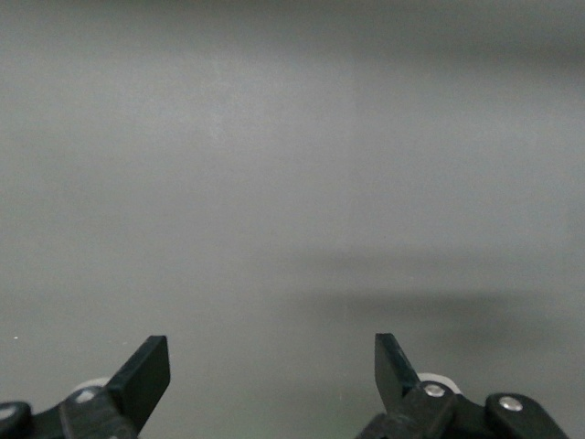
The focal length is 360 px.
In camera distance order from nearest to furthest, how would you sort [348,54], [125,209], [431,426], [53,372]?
[431,426] → [348,54] → [125,209] → [53,372]

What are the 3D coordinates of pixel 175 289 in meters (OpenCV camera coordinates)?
(-0.204, 0.112, 0.598)

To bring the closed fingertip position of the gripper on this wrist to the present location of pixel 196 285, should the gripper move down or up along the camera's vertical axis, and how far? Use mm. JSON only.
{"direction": "down", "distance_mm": 43}

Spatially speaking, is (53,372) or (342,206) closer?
(342,206)

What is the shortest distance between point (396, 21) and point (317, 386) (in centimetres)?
60.9

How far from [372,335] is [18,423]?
22.41 inches

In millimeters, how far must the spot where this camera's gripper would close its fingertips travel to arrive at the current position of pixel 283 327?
458

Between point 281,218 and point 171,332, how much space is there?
0.912ft

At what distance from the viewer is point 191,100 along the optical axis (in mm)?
546

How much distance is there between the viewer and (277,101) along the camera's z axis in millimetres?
545

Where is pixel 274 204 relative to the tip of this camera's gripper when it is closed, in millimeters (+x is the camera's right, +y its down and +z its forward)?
(-23, -93, 408)

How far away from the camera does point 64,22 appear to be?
528 mm

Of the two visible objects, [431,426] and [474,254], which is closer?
[431,426]

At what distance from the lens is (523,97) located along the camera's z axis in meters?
0.544

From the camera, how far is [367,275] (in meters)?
0.590

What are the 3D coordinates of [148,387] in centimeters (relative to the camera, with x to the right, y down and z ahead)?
(-5.5, 6.1, 13.1)

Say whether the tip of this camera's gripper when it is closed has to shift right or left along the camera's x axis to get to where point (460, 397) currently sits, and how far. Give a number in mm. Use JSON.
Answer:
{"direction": "right", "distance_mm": 60}

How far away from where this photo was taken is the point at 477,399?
0.626m

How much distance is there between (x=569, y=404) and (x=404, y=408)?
74.9 cm

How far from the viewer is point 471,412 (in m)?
0.102

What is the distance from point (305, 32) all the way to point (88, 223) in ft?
1.511

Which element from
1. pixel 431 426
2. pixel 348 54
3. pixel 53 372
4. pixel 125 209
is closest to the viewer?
pixel 431 426

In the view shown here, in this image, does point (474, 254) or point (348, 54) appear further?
point (474, 254)

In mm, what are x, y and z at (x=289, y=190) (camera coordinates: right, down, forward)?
(-10, -52, 568)

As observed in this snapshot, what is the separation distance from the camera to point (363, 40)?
0.531 m

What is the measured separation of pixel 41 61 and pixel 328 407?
73.6 cm

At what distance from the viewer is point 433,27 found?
1.731 ft
